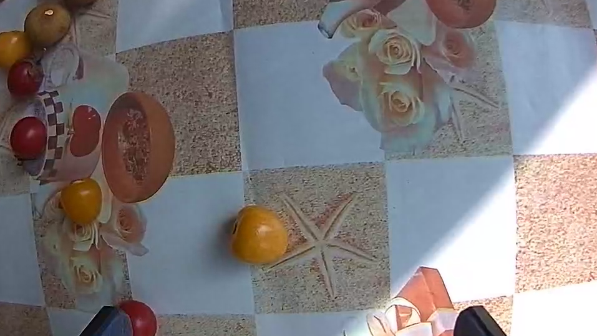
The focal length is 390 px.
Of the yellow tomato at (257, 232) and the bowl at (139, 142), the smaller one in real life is the yellow tomato.
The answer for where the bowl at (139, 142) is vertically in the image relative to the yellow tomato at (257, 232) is up.
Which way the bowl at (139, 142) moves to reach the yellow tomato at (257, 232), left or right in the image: right.
